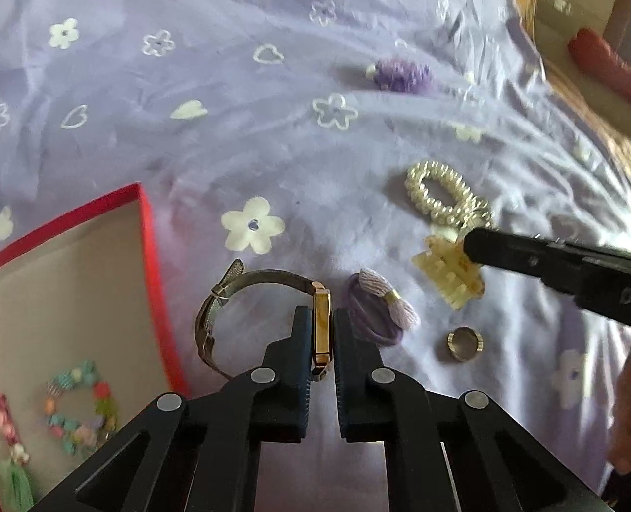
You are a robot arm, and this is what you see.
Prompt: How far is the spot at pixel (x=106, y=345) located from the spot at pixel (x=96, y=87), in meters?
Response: 0.298

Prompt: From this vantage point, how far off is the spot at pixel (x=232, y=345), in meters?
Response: 0.163

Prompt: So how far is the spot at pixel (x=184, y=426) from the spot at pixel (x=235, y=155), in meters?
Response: 0.212

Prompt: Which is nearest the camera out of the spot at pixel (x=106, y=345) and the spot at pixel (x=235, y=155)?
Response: spot at pixel (x=106, y=345)

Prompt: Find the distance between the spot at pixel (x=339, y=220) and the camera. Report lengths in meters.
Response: 0.212

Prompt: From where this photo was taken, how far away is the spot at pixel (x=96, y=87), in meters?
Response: 0.248

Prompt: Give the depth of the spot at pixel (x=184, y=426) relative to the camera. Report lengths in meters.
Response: 0.064

